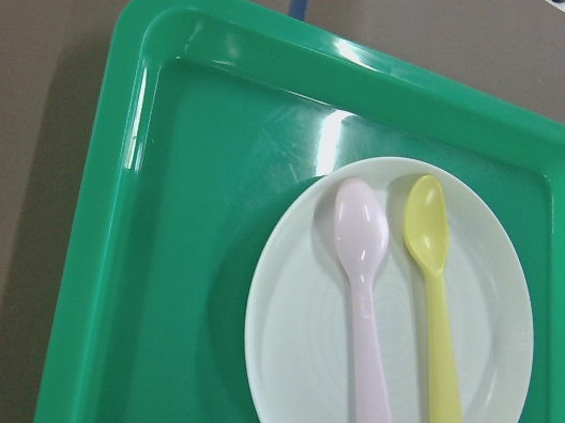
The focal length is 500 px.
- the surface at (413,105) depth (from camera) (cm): 28.1
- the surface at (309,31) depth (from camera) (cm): 24.1
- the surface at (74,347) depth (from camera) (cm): 18.1
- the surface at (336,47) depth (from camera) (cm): 24.7
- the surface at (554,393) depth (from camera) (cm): 32.6
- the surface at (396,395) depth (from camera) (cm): 27.0
